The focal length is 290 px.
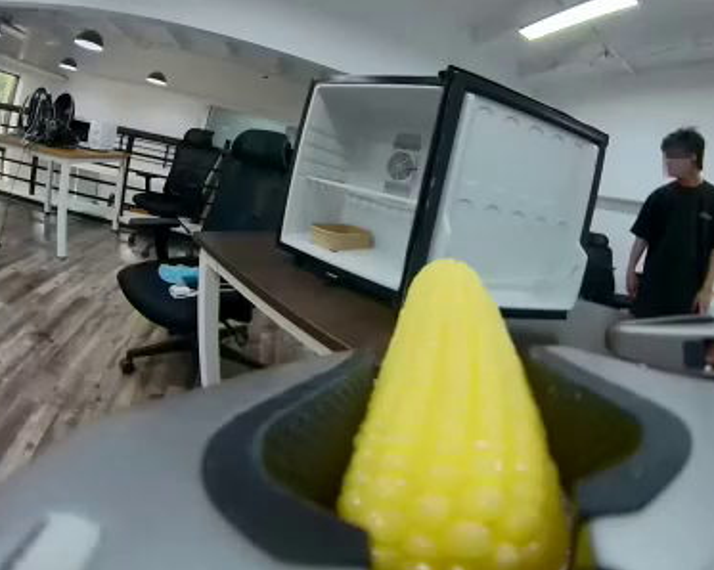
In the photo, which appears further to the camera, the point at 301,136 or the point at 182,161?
the point at 182,161

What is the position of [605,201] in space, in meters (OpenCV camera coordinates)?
(2.999, -0.884, 2.559)

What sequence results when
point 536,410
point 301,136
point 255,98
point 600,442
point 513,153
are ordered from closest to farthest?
point 600,442
point 536,410
point 513,153
point 301,136
point 255,98

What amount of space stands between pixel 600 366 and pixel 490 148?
51.2 centimetres

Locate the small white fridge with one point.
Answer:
(364, 184)

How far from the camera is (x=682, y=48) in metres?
1.101

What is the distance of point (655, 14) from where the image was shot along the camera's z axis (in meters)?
0.996

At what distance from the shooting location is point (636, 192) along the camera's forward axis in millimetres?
2202

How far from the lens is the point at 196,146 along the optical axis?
2834mm

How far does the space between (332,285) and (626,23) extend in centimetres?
398.5

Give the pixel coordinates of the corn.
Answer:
(450,444)

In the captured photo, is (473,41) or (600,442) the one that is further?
(473,41)

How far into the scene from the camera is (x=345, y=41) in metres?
2.772

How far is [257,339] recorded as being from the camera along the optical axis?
5.943 feet

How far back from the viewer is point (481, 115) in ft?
1.438

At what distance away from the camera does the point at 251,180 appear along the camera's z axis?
54.59 inches

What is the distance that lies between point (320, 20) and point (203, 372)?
368.0 centimetres

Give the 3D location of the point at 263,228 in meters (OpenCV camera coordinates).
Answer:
(-0.454, -0.254, 1.395)

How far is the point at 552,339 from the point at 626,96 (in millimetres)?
4132
